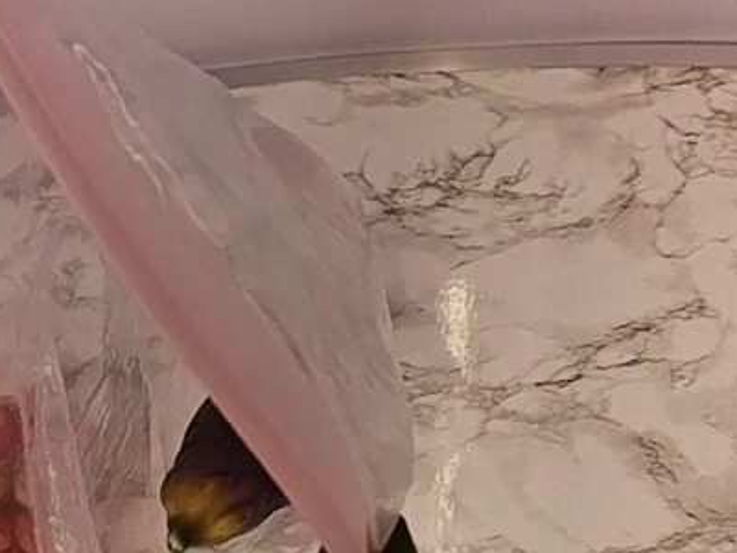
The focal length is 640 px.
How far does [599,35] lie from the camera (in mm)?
431

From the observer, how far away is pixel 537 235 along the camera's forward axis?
16.26 inches

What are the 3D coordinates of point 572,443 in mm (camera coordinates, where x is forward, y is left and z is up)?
(380, -128, -106)

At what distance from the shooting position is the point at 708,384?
368mm

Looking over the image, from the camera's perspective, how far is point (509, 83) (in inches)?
17.34

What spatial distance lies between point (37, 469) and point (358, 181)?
12.54 inches

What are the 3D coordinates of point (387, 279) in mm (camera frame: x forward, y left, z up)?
(428, -13, -2)

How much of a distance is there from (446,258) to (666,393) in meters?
0.171

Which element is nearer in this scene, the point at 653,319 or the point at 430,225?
the point at 653,319

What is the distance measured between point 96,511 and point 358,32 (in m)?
0.415

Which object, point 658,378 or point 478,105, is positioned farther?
point 478,105

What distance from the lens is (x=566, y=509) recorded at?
371mm

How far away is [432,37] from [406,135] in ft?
0.272

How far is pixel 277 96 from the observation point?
0.477m

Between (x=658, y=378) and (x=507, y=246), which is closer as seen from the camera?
(x=658, y=378)

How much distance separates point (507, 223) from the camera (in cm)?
41.9

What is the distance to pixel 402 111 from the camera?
1.483 feet

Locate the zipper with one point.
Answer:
[122,174]
